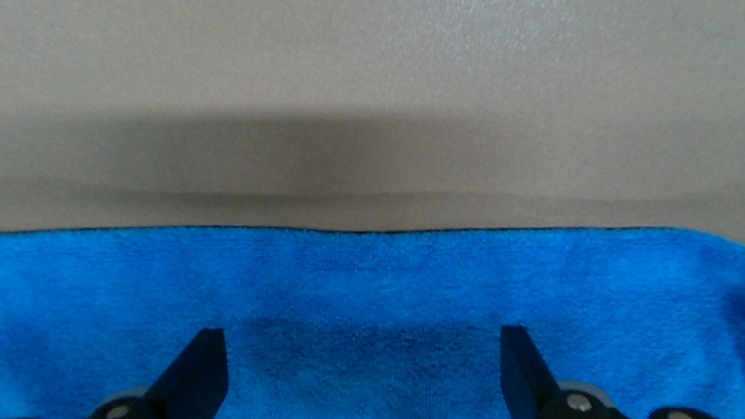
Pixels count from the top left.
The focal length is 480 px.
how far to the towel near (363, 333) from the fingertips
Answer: 0.8 cm.
